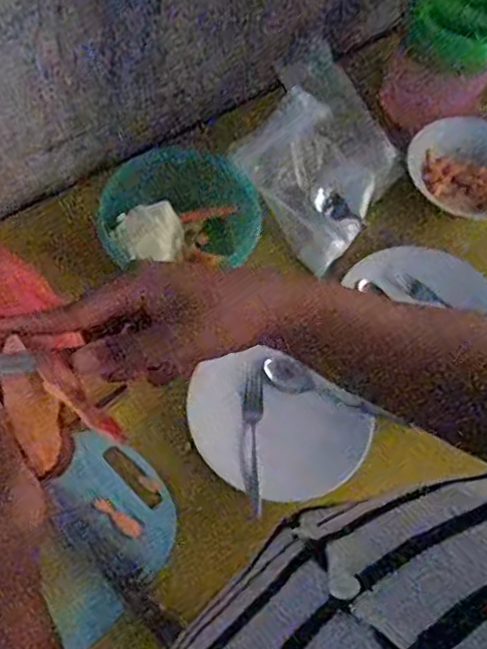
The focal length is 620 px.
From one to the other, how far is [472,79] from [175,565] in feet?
2.32

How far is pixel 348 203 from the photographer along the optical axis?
2.654 feet

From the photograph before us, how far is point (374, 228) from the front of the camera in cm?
82.5

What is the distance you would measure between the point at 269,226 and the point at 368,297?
0.15 metres

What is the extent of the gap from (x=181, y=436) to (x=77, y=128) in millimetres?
372

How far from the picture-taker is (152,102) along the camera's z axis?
74.1 centimetres

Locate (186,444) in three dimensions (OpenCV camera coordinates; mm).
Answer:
(-63, 131, 666)

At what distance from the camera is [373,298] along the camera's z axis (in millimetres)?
744

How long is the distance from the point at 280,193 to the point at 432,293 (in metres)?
0.22

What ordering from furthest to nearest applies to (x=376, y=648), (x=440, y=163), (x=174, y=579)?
(x=440, y=163), (x=174, y=579), (x=376, y=648)

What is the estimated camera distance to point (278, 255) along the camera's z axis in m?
0.79

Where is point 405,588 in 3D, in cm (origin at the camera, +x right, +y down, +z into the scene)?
(6.3, 10.5, 24.9)

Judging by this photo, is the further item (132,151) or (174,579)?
(132,151)

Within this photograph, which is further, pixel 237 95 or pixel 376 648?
pixel 237 95

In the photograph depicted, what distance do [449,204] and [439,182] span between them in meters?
0.03

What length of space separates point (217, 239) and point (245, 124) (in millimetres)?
142

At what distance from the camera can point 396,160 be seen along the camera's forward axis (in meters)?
0.82

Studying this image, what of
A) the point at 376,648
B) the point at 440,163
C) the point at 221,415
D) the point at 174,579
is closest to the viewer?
the point at 376,648

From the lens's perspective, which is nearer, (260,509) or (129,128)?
(260,509)

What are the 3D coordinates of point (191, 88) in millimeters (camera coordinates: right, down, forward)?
(-64, -279, 749)

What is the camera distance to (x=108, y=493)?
0.64 metres

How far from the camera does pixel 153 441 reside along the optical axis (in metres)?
0.66

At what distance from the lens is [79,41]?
67.0 cm
